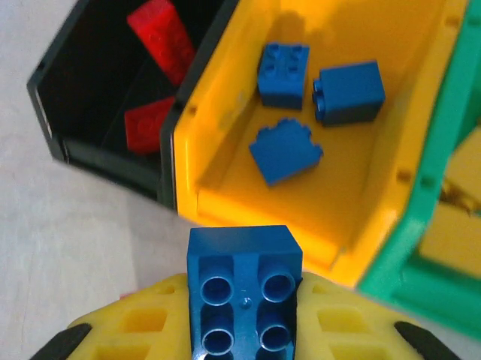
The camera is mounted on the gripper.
Input: Which direction, left or right as seen by the camera, moves the studded blue lego at (348, 93) horizontally farther from the studs-up blue brick at (244, 270)?
Output: right
Input: If I want to set a napkin beside the studs-up blue brick at (244, 270) on the side facing the studded blue lego at (348, 93), which side of the studs-up blue brick at (244, 270) is that in the image, right or left?
Output: right
Input: Viewing this photo on a small screen that starts at the top and scrolls down, which of the studded blue lego at (348, 93) or the studs-up blue brick at (244, 270) comes into view first?
Output: the studded blue lego
